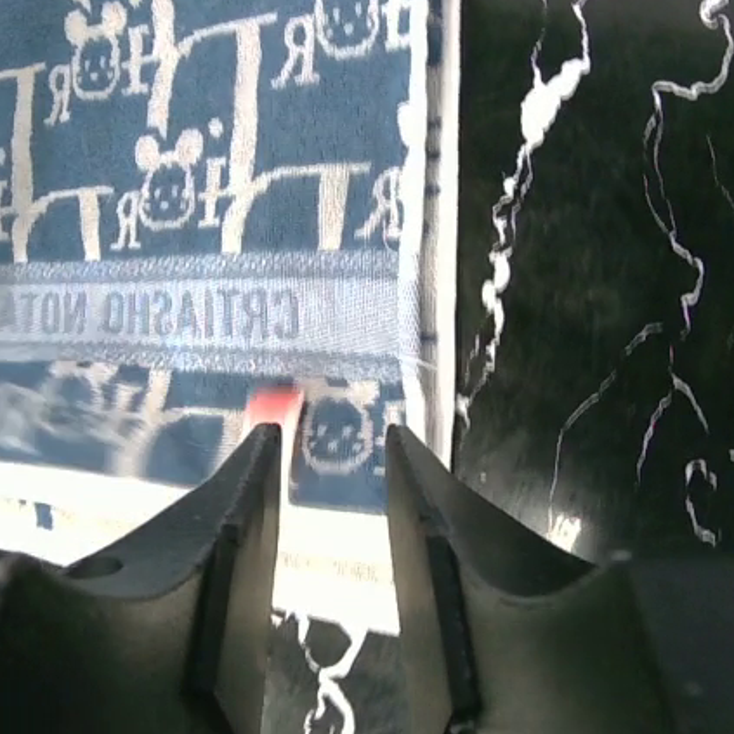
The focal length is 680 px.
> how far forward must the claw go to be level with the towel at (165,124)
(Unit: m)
0.155
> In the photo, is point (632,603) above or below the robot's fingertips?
below
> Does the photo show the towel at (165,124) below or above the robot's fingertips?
above
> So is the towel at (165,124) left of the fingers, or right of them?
left
